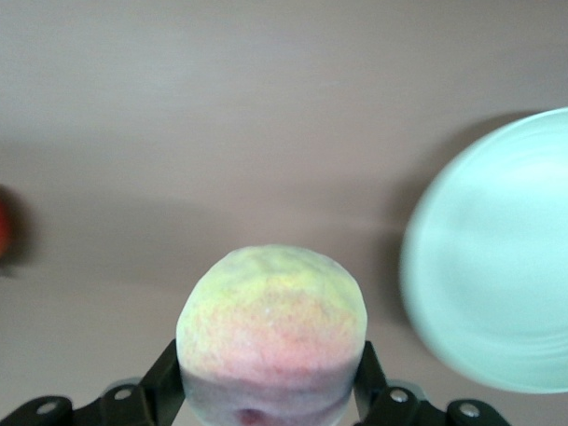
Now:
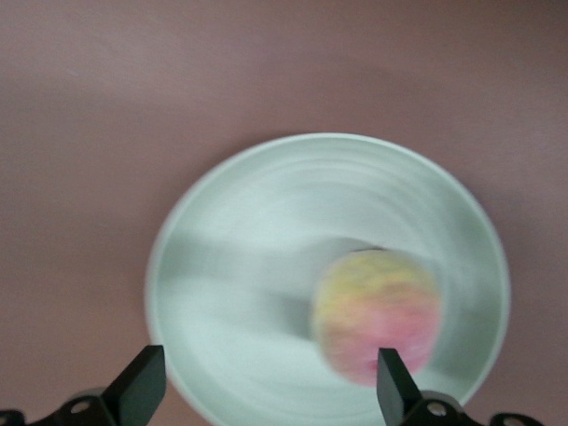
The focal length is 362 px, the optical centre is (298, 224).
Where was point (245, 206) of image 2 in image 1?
[482, 176]
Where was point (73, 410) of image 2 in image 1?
on the gripper
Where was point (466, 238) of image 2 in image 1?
out of view
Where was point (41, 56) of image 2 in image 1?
[307, 71]
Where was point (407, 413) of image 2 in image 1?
on the gripper
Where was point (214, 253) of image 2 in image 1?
[454, 218]
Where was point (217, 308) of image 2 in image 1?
[453, 265]
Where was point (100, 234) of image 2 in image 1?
[349, 213]
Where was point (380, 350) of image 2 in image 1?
on the gripper
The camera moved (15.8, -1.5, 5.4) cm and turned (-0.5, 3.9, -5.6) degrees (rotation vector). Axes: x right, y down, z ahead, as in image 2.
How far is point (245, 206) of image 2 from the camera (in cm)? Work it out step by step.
Match in image 1: (482, 176)
Lens distortion: small
With the camera's turn undone = (482, 176) rotated by (0.5, -3.9, 5.6) degrees = (456, 191)
Parallax in x = 456 - 245 = 211 px
Pixels from centre = 456 - 298 = 158 px
Depth = (focal length * move right - pixels from centre * move ahead) / parallax = (362 * 15.8 - 158 * 5.4) / 211 = (5719.6 - 853.2) / 211 = 4866.4 / 211 = 23.1 cm
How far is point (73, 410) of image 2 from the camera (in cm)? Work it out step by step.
Match in image 1: it moves with the camera, so can't triangulate
Depth ≈ 10.3 cm
